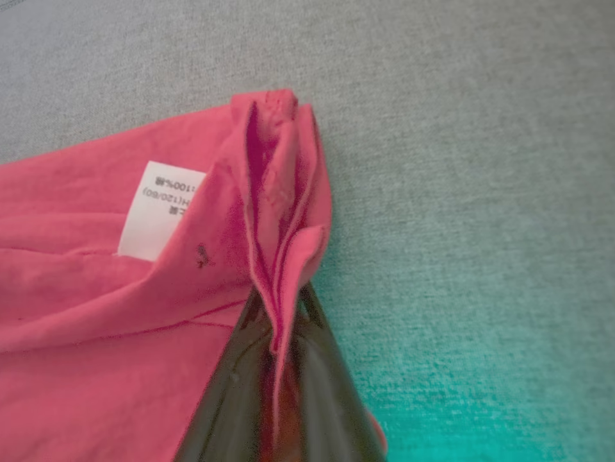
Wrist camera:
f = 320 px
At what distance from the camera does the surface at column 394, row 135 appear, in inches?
The z-distance from the camera to the surface at column 394, row 135 is 4.4 inches.
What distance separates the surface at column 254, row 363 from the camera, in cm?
The distance between the lens and the surface at column 254, row 363 is 6.7 centimetres.
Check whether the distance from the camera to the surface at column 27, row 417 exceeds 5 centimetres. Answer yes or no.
yes
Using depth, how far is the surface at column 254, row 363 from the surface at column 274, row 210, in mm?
The real-world distance between the surface at column 254, row 363 and the surface at column 274, row 210 is approximately 41 millimetres.
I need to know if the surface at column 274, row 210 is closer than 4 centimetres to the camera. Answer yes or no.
no
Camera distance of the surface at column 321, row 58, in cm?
Along the camera's viewing axis, the surface at column 321, row 58 is 13.2 centimetres out.
